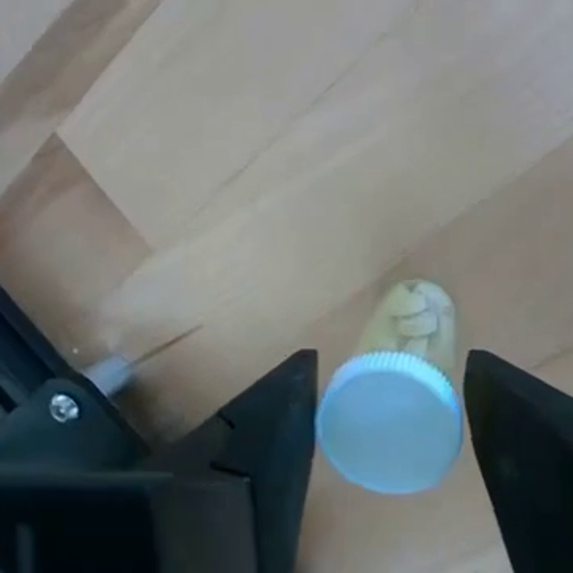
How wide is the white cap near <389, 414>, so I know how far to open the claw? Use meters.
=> About 0.024 m across.
